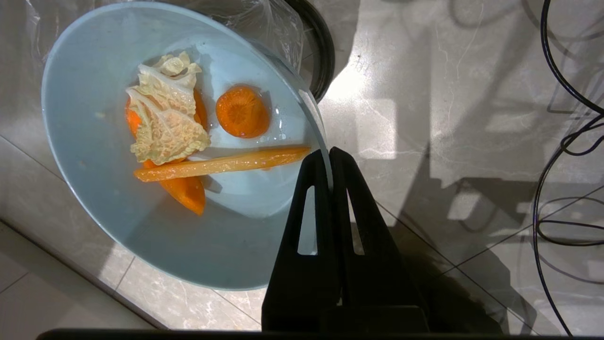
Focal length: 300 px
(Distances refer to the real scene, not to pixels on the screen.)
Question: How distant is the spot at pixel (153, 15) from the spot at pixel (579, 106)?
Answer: 23.9 in

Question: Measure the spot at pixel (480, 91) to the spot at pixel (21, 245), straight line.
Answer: 55.3 in

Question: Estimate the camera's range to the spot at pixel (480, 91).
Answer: 19.6 in

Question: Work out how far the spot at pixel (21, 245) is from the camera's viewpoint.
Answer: 40.2 in

